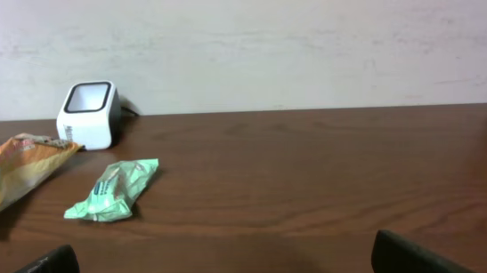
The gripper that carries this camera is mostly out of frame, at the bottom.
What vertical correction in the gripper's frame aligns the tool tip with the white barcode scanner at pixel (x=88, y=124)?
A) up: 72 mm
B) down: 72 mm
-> B
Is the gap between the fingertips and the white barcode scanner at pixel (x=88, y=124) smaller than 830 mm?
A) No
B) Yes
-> B
